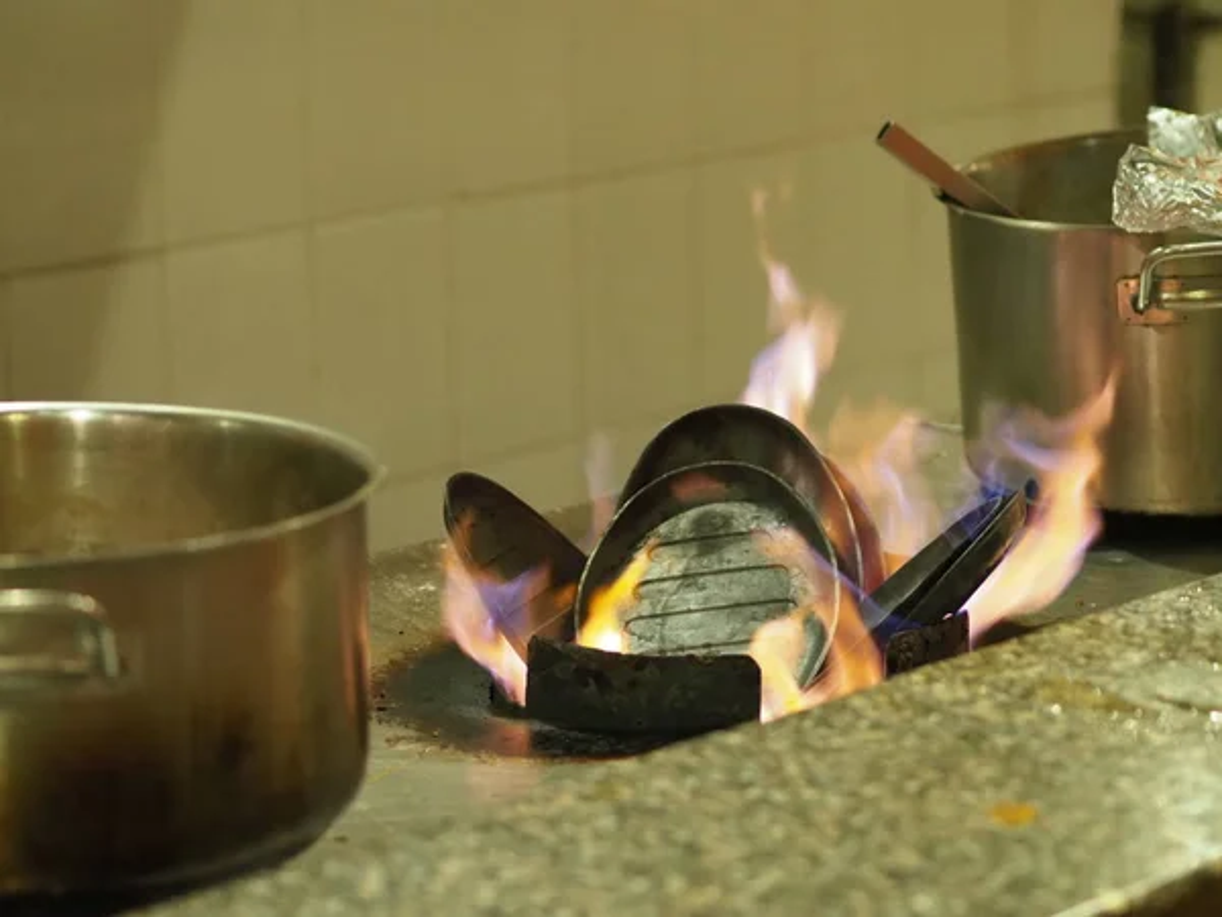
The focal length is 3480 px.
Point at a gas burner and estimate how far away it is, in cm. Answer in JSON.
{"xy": [709, 581], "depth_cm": 221.5}
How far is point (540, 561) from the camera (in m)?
2.25
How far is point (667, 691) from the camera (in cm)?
204.5
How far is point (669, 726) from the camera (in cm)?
205.7
